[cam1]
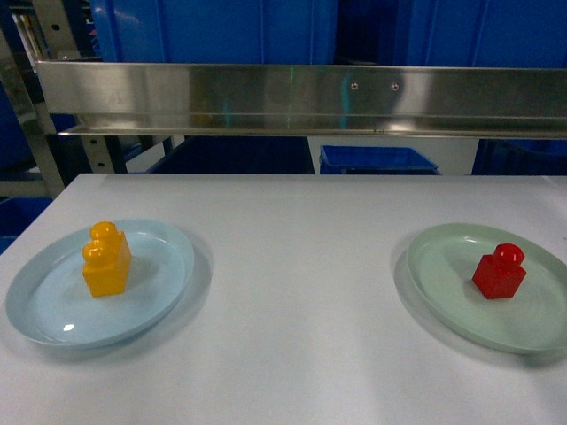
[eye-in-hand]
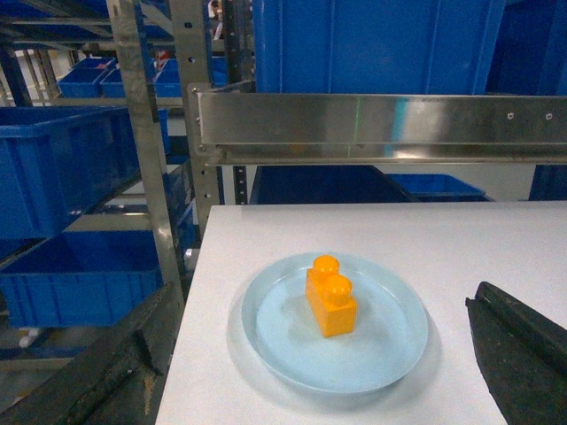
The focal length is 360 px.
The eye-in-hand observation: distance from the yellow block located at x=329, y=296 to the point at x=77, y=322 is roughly 94 cm
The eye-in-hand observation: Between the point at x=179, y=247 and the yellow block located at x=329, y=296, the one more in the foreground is the yellow block located at x=329, y=296.
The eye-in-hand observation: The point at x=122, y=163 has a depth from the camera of 86 cm.
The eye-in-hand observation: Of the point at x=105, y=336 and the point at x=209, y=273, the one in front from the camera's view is the point at x=105, y=336.
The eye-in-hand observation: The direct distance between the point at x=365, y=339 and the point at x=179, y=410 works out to 17 cm.
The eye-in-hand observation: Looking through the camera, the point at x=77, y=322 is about 100 cm away.
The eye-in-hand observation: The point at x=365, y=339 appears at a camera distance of 35 cm.
